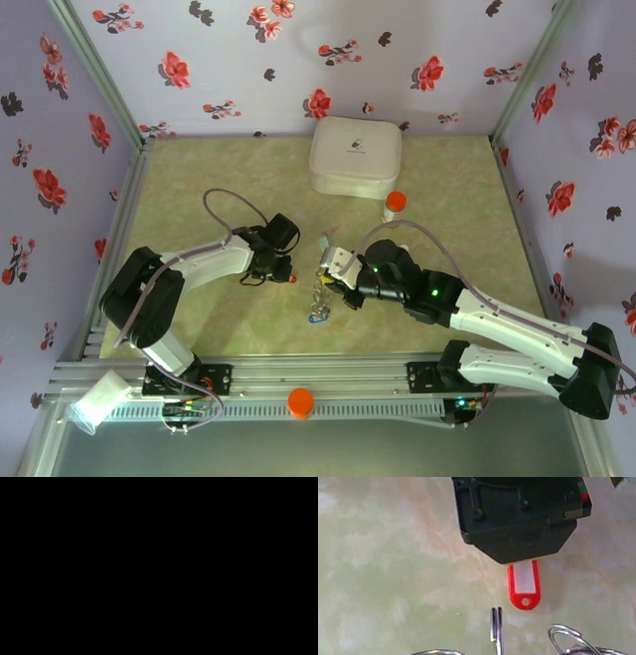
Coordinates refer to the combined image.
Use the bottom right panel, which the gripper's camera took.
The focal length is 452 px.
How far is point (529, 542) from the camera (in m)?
0.249
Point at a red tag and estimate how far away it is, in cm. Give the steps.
Pixel: (524, 586)
Edges: (508, 587), (540, 584)
Size in pixels = sqrt((540 - 508)**2 + (587 - 584)**2) = 32 px
Real size ~ 2.2 cm
Depth = focal length * real size / size in pixels = 452 * 2.2 / 32 = 31.1 cm
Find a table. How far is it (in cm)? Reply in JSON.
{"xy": [328, 527], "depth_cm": 32.6}
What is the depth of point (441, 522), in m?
0.342
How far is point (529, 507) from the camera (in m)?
0.221
